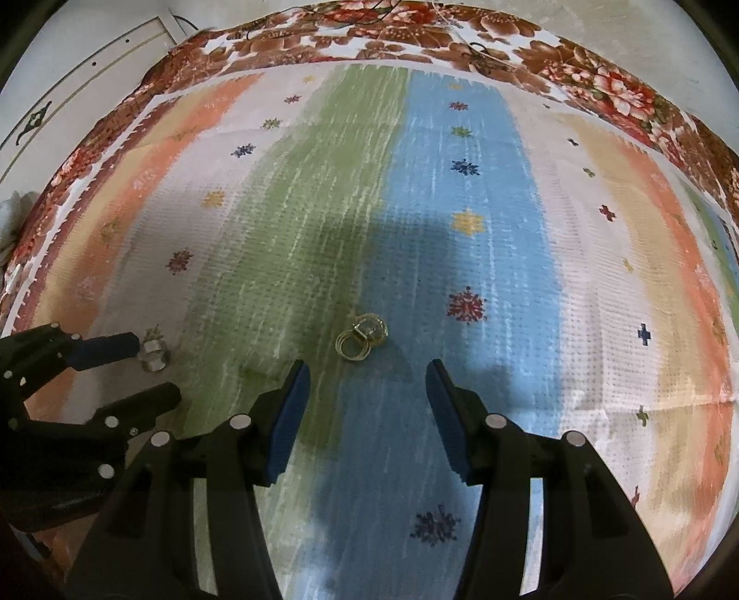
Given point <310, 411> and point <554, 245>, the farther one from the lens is point <554, 245>.
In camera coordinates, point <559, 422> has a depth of 12 cm.
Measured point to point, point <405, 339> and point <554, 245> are 13 cm apart.
